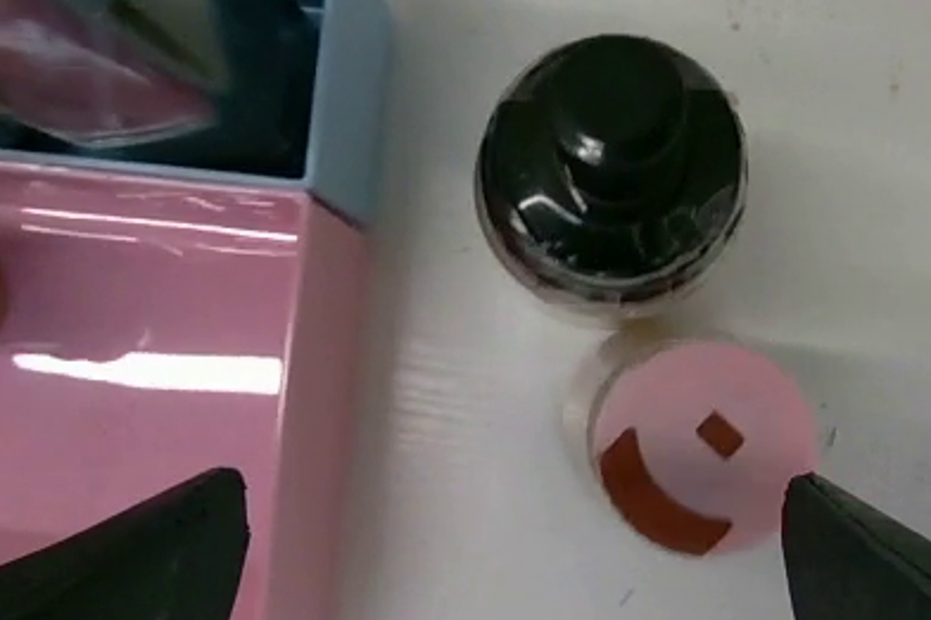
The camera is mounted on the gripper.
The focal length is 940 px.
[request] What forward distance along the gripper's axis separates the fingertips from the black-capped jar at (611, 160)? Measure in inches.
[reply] 2.3 inches along the approach axis.
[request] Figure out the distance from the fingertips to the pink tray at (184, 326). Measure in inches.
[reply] Around 7.7 inches, I'd say.
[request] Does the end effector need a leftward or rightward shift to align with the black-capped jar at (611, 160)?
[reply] From what I can see, right.
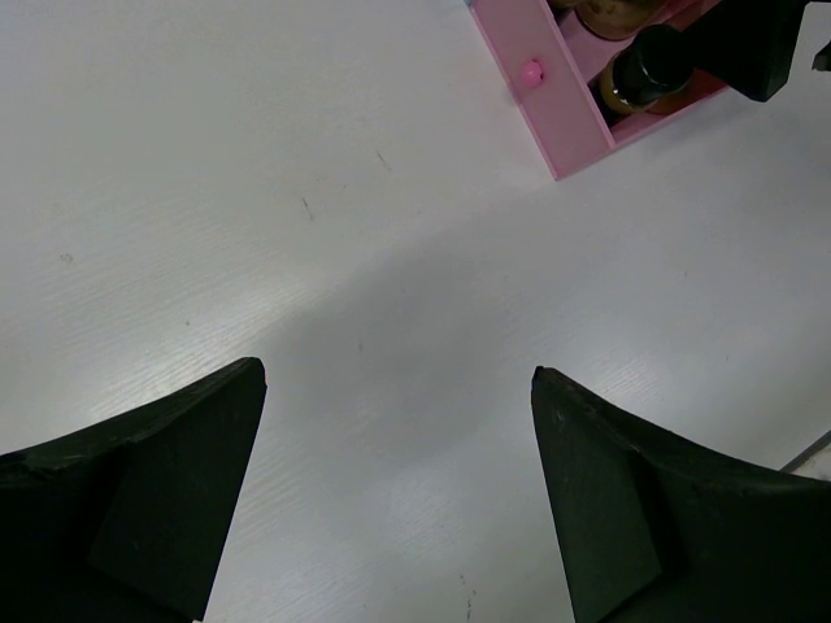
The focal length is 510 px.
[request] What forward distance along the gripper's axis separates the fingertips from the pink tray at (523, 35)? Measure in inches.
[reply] 11.2 inches along the approach axis.
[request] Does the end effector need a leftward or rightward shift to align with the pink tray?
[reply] From what I can see, right.
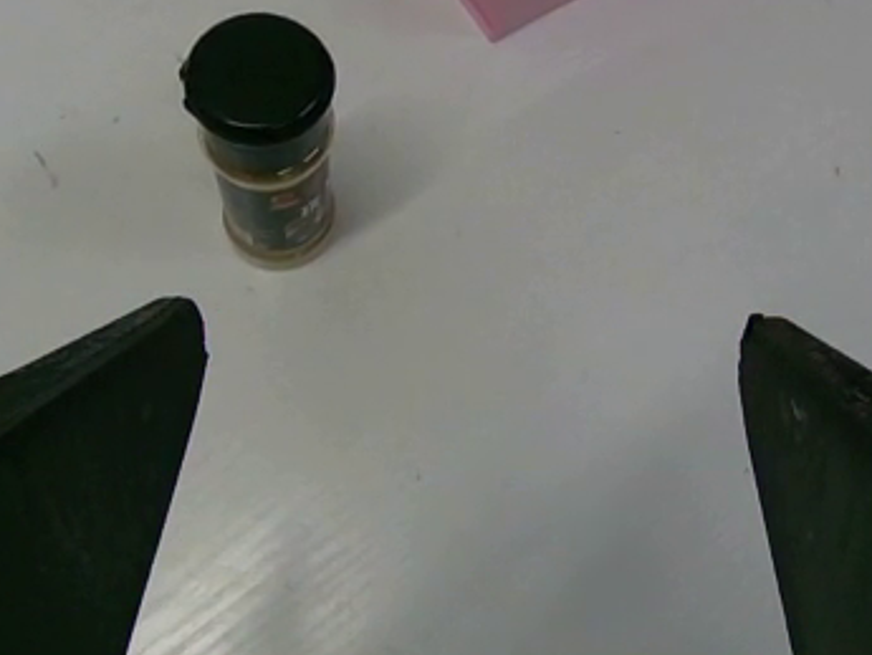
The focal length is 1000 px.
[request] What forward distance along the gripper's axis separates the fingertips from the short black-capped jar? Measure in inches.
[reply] 4.6 inches along the approach axis.
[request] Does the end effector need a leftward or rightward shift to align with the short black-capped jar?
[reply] From what I can see, left.
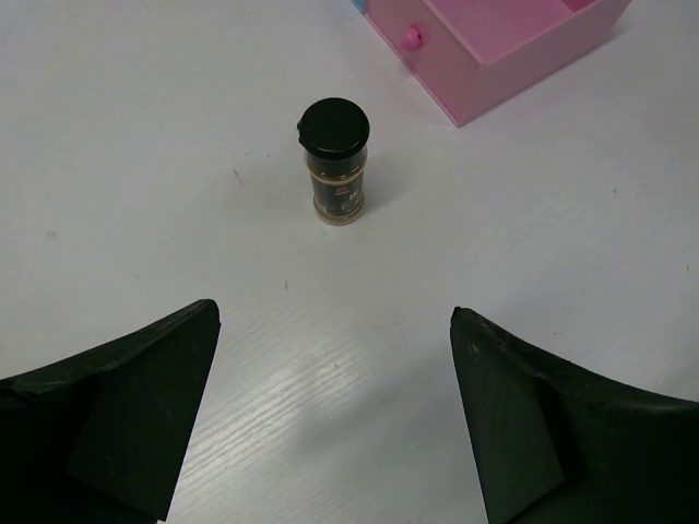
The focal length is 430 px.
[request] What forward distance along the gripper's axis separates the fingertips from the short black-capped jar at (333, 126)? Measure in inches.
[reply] 5.3 inches along the approach axis.
